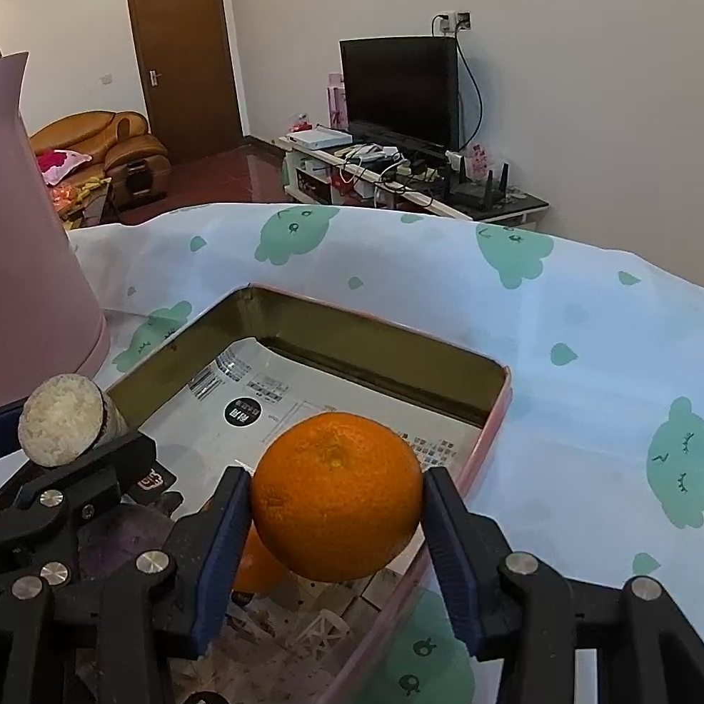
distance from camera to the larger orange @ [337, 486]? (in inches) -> 4
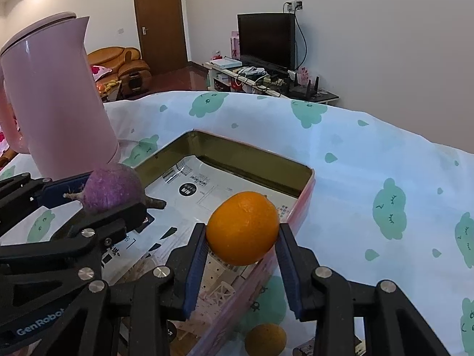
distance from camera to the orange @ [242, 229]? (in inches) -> 4
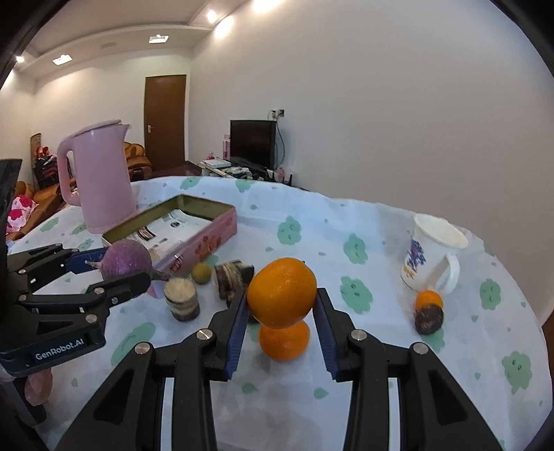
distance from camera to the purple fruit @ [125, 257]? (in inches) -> 5
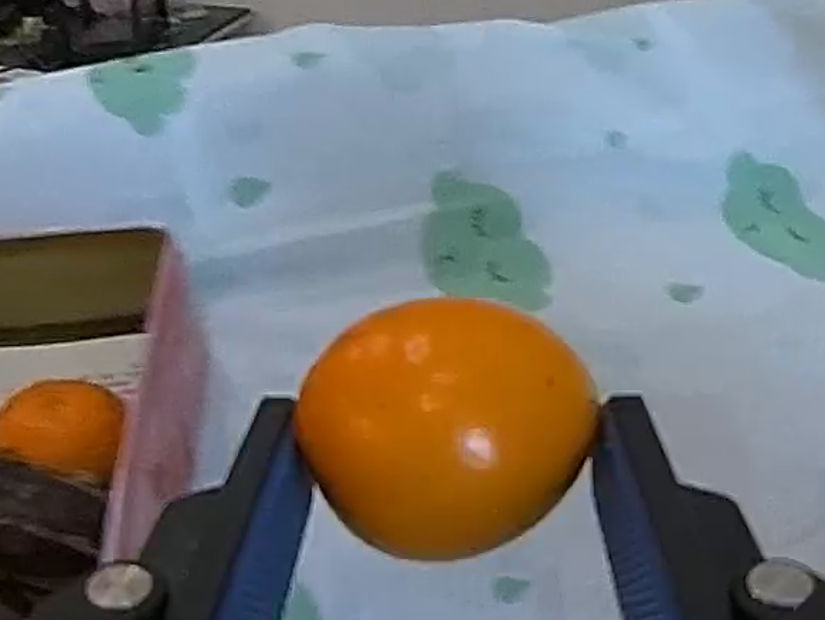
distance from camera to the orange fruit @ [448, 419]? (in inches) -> 4
